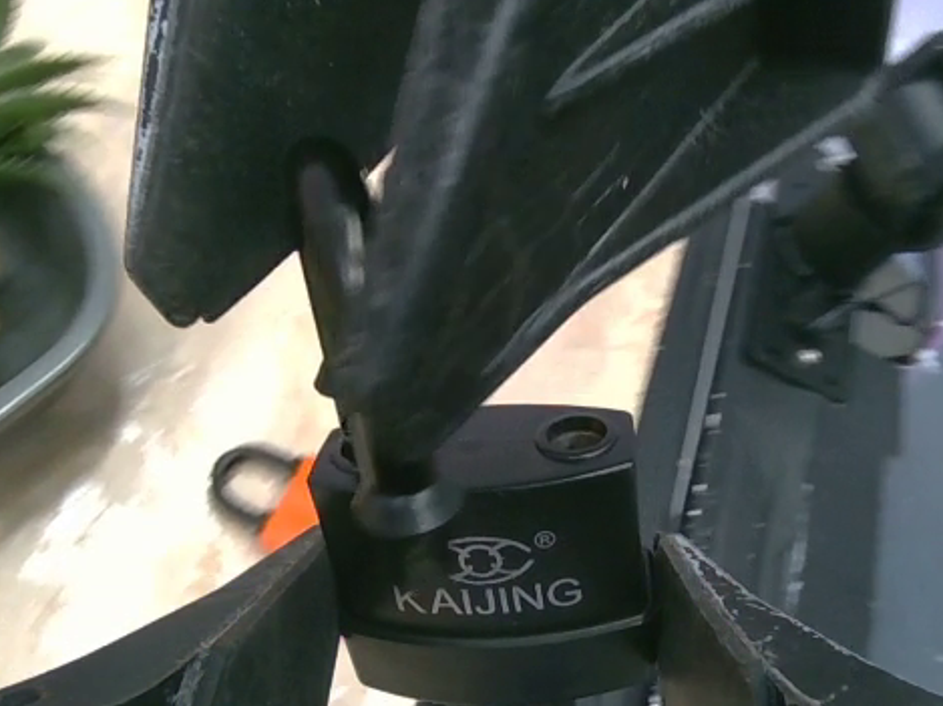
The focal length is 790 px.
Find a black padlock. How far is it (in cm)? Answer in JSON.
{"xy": [513, 604], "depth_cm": 12.8}
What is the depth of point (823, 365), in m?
0.460
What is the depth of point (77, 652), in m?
0.273
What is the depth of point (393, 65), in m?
0.109
